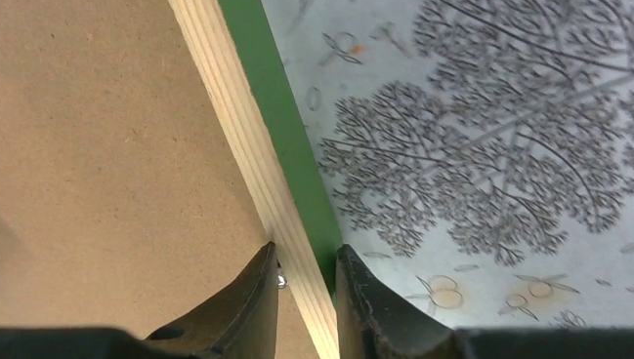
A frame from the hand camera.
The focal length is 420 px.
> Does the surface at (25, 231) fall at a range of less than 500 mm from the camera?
yes
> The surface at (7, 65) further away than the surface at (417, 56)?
yes
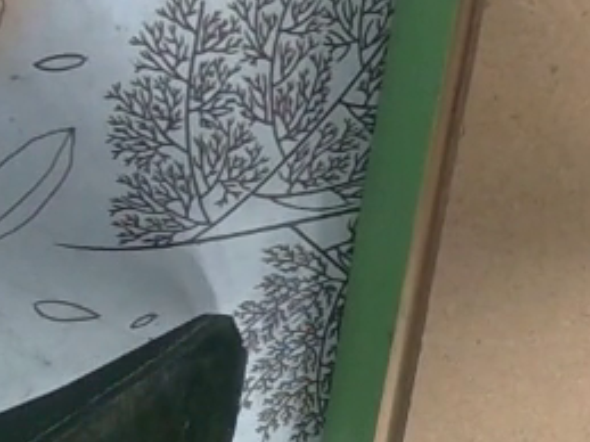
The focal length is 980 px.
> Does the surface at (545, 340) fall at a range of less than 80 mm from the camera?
no
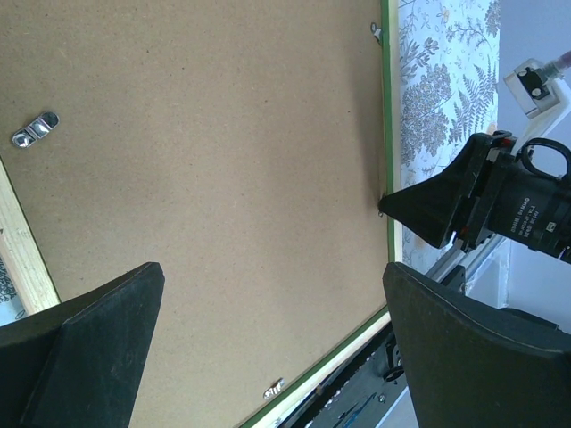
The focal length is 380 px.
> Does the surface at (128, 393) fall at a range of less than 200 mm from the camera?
yes
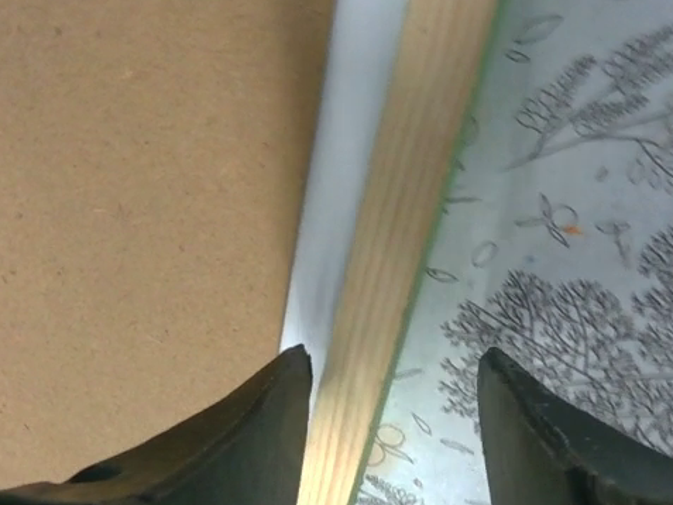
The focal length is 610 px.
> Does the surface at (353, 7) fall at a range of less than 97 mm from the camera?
no
